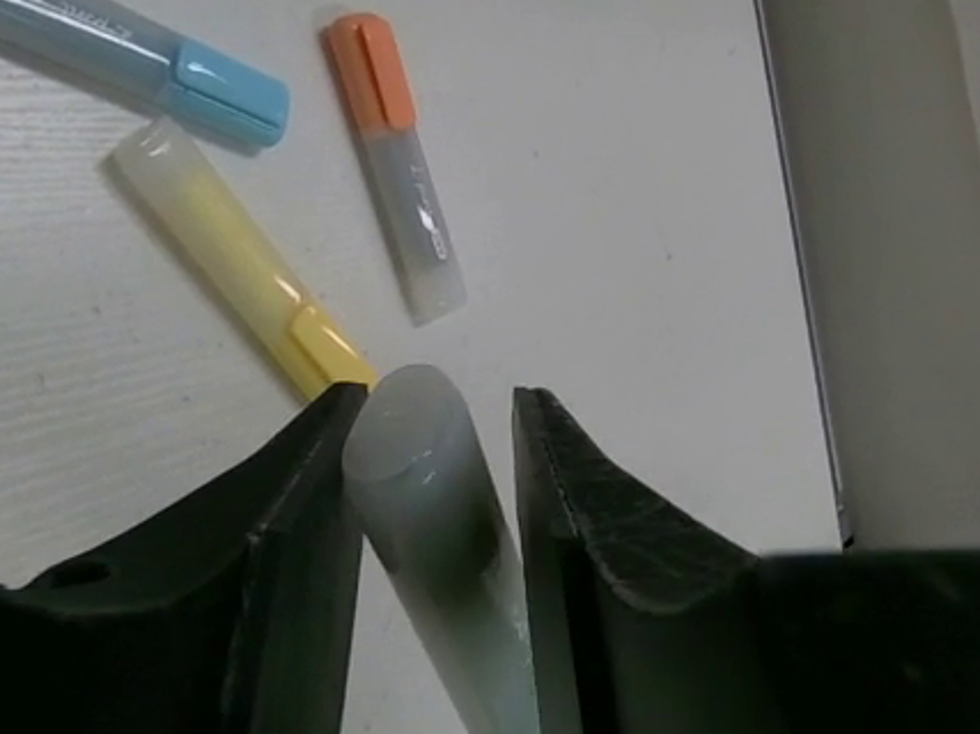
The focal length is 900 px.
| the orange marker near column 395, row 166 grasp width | 2.3 cm |
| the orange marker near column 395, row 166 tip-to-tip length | 11.8 cm |
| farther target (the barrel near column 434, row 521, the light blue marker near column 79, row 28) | The light blue marker |
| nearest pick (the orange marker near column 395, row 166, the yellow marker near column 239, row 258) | The yellow marker |
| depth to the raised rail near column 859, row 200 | 67.5 cm |
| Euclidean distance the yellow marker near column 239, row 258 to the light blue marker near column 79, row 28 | 8.0 cm |
